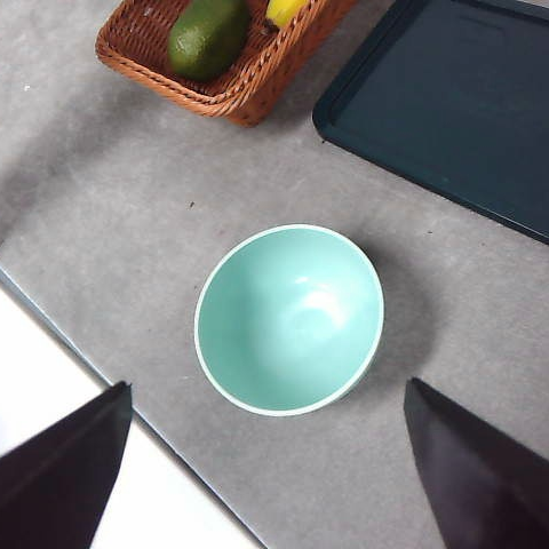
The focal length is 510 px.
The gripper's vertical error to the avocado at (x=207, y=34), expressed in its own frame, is 10.1 cm up.
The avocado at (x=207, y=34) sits 39.1 cm from the gripper's fingertips.
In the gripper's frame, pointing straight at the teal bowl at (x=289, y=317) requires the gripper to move down.
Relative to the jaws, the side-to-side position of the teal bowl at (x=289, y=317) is 1.6 cm to the right.
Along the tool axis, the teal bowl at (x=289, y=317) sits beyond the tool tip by 22.8 cm.
